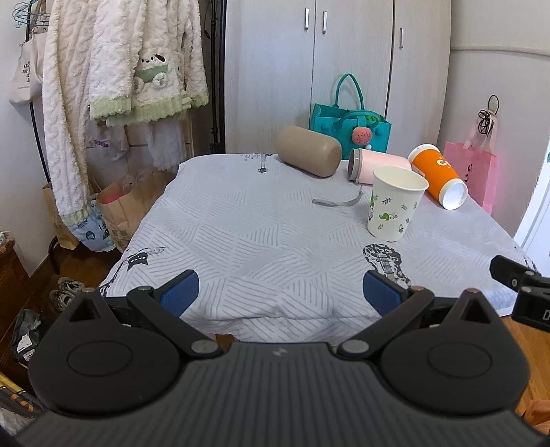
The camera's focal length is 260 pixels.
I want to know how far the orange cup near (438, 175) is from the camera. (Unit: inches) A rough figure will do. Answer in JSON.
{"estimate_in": 16}

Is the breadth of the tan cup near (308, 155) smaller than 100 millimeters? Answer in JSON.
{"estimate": true}

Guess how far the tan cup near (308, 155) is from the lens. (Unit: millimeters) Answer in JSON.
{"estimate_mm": 439}

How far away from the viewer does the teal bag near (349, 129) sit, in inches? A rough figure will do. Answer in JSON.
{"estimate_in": 33}

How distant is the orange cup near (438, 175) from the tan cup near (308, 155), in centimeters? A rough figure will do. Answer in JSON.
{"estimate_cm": 24}

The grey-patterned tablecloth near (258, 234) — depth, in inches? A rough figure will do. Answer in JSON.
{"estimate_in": 12}

